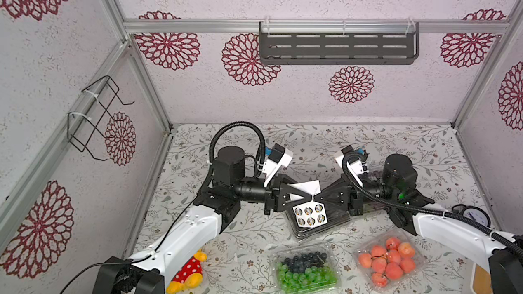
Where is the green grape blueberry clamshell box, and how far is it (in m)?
(302, 272), 0.824 m
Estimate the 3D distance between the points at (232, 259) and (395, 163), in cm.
55.0
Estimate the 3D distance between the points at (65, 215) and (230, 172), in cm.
45.7
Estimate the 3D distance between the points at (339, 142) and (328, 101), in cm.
16.9
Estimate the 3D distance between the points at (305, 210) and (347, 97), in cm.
62.4
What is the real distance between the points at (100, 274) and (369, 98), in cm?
102.0
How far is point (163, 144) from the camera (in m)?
1.238
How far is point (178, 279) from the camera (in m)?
0.804
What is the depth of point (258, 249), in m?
0.913
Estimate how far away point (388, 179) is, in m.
0.660
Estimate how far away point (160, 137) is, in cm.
125.6
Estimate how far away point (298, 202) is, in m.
0.690
